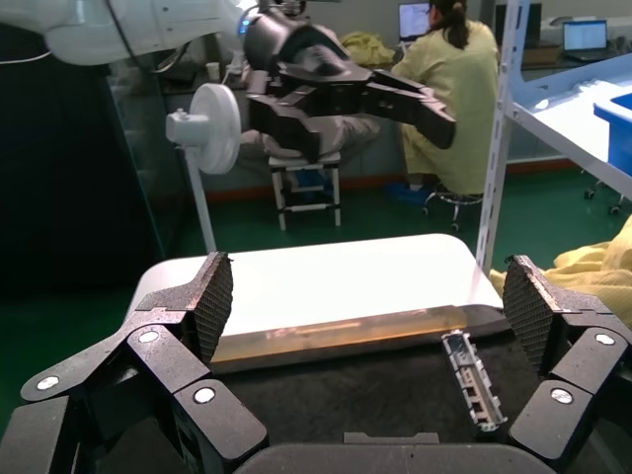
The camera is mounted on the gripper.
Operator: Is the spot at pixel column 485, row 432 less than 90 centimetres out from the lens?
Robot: Yep.
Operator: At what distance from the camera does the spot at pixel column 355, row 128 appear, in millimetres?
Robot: Looks like 2390 millimetres.
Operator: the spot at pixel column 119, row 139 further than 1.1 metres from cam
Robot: Yep.
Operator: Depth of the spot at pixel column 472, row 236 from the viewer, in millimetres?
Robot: I'd estimate 2307 millimetres.
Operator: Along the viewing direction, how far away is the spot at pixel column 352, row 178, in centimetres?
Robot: Around 284.2 centimetres.
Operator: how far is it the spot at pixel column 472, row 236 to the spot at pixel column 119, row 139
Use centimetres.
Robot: Just about 175.8 centimetres.
